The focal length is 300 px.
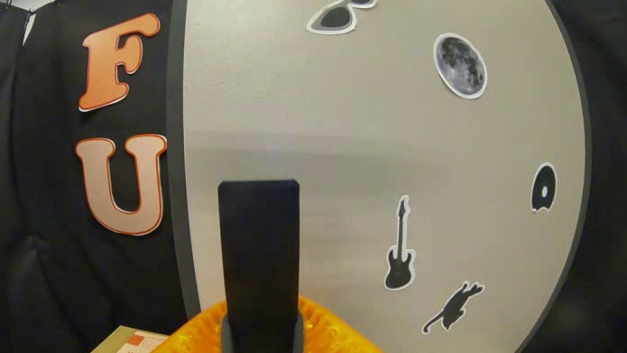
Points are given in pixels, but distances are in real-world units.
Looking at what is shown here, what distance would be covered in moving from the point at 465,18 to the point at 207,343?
0.245 m

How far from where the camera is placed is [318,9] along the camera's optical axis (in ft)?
0.452

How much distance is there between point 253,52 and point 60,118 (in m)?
0.825

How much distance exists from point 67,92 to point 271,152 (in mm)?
853

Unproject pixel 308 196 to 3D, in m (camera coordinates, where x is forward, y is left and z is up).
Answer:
(0.145, 0.002, -0.011)

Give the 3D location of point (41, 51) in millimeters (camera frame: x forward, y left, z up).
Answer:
(564, 860, 487)

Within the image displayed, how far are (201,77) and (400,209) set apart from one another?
0.425ft

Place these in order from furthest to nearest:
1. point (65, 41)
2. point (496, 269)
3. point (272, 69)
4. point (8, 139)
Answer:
1. point (65, 41)
2. point (8, 139)
3. point (496, 269)
4. point (272, 69)

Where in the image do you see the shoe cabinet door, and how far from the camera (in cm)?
(305, 111), 14.3 cm

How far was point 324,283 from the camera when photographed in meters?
0.150

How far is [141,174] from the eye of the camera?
0.607 meters

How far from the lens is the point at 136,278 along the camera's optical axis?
640 millimetres

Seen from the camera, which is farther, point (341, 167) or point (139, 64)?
point (139, 64)

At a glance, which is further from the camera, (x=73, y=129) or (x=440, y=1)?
(x=73, y=129)

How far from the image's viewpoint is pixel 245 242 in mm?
107

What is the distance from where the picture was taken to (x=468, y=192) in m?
0.158

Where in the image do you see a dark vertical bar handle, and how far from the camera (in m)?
(258,238), 0.108 m

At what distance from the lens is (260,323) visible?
0.109m

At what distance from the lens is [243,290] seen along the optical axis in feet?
0.354

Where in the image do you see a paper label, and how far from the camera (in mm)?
[139,349], 422 mm
